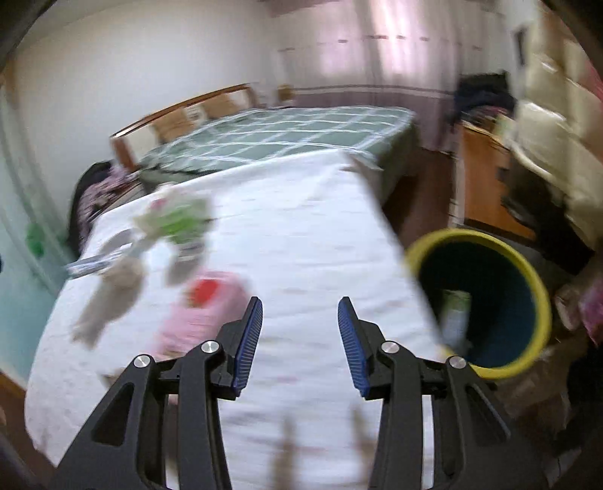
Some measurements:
(1) Which of the yellow-rimmed round bin @ (486,302) or the flat pink carton @ (200,309) is the shorter distance from the camera?
Solution: flat pink carton
(2) what depth is the point at (303,236) at
(in metres)
Solution: 0.28
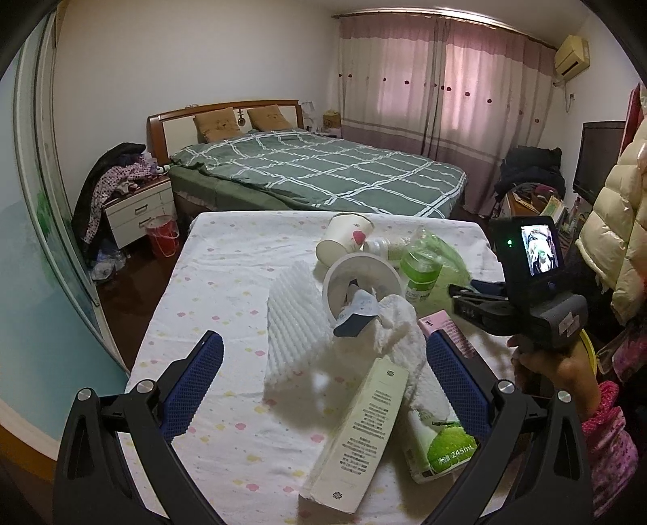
(3) Which of the white round tub @ (361,279) or the cream oblong carton @ (360,436) is the shorter distance from the camera?
Solution: cream oblong carton
(4) what depth is the point at (194,387) at
(in metres)
Solution: 0.08
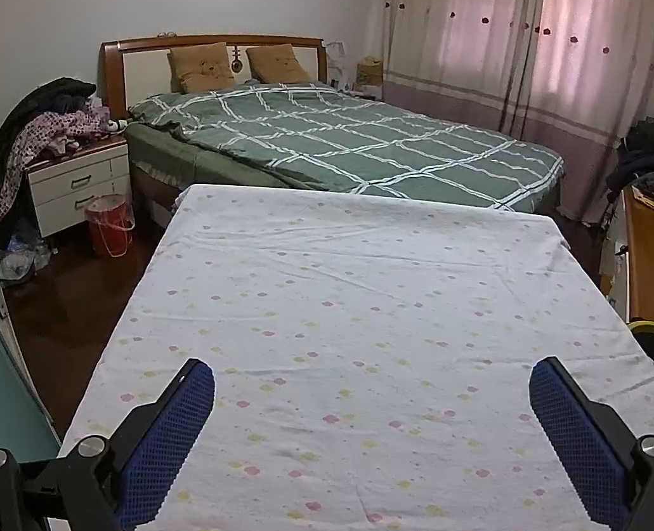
(5) Which of the table @ (371,284) or the point at (290,450) is the shorter distance from the camera?
Solution: point at (290,450)
(6) what depth is the point at (230,361) at
(in metres)
Solution: 0.34
